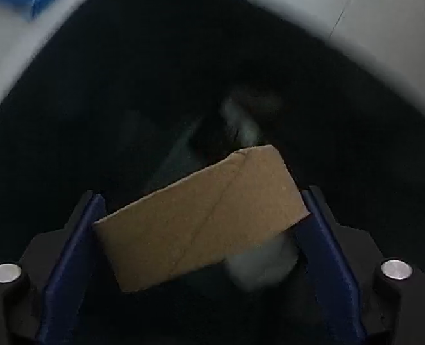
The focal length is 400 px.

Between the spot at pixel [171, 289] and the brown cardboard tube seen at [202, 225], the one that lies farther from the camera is the spot at pixel [171, 289].
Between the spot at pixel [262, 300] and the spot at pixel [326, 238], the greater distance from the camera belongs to the spot at pixel [262, 300].
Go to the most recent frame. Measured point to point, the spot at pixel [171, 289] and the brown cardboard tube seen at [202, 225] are 13.8 inches apart.
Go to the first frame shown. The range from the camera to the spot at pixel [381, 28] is 17.0 inches.
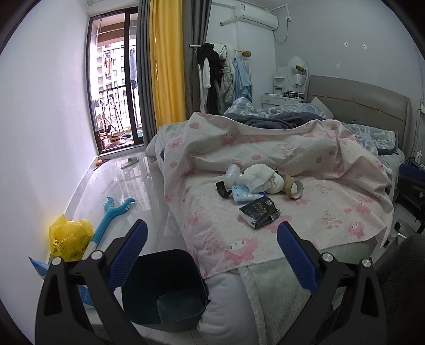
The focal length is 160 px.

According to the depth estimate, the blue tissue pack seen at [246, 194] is 14.5 inches from the camera.
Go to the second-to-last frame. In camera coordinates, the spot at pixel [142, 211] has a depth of 3.7 inches.
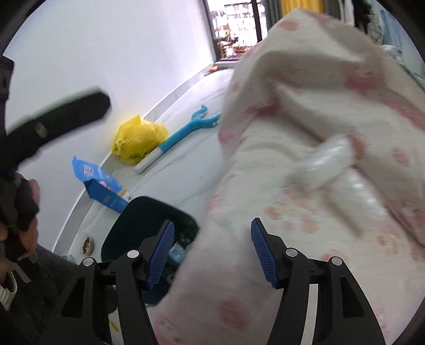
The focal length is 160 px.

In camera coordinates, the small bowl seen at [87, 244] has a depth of 24.7 inches.
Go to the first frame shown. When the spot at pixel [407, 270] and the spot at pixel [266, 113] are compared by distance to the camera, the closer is the spot at pixel [407, 270].
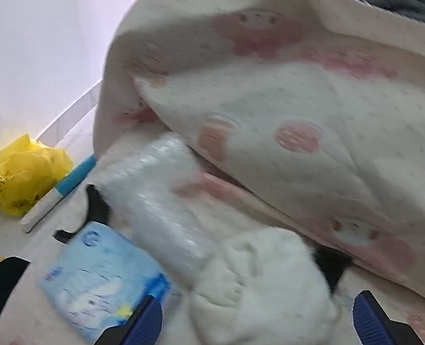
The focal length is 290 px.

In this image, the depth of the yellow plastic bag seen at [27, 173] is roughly 33.5 inches.
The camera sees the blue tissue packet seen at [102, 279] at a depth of 5.6 inches.
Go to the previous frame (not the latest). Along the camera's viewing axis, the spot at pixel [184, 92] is 55.4 inches out.
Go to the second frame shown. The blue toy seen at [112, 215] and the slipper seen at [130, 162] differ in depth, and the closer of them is the blue toy.
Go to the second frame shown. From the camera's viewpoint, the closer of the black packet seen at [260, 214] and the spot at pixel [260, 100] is the black packet seen at [260, 214].
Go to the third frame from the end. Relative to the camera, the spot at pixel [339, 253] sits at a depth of 8.2 inches.
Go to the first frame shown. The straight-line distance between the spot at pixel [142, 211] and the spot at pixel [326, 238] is 1.8 inches.
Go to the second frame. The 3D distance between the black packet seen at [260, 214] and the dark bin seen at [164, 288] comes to 20.4 inches.
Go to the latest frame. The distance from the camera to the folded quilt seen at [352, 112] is 5.8 inches.
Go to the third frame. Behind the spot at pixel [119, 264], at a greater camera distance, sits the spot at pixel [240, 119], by 8.1 inches.
